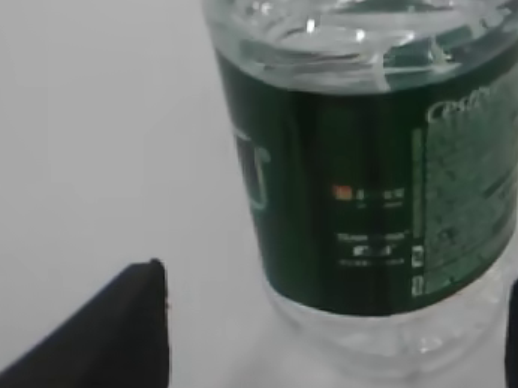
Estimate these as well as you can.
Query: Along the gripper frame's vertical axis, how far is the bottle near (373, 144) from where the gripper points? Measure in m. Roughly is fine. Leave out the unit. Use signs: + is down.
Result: -0.02
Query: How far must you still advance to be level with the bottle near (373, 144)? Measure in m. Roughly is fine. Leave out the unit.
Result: 0.01
